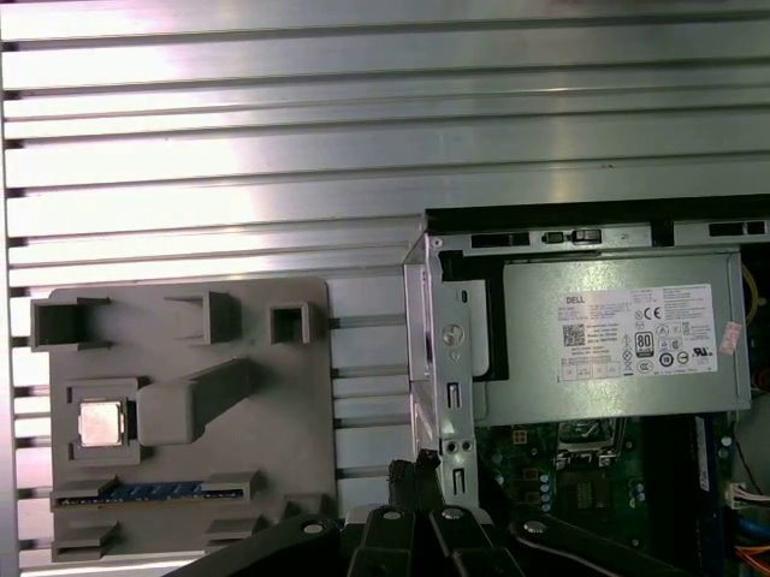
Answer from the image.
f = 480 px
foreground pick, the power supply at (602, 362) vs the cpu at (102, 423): power supply
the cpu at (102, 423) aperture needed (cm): 3.3
